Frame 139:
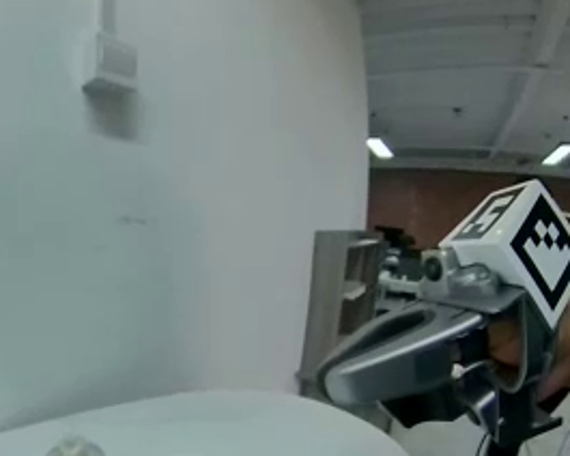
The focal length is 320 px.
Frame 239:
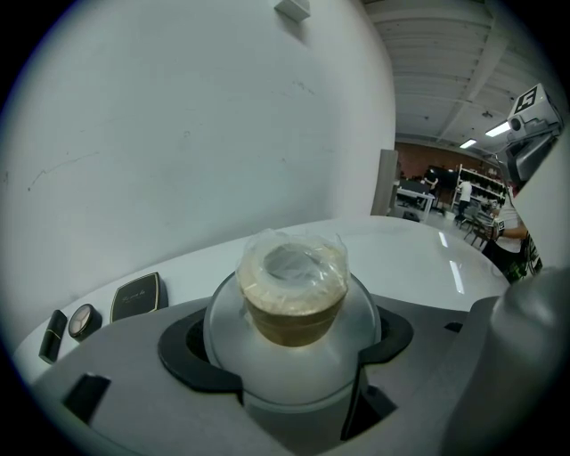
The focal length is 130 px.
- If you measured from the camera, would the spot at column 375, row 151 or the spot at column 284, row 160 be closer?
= spot at column 284, row 160
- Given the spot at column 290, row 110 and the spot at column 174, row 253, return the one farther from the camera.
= spot at column 290, row 110
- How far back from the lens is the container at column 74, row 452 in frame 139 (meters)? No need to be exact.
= 0.22
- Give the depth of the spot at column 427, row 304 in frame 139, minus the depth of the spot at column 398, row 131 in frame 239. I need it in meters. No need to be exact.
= -3.11
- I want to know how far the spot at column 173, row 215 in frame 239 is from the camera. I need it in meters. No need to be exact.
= 0.17
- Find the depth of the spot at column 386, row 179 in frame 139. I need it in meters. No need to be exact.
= 5.90
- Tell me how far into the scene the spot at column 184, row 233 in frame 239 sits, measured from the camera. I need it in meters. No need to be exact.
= 0.19
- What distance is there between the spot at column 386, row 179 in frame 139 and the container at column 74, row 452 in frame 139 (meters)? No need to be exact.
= 6.08
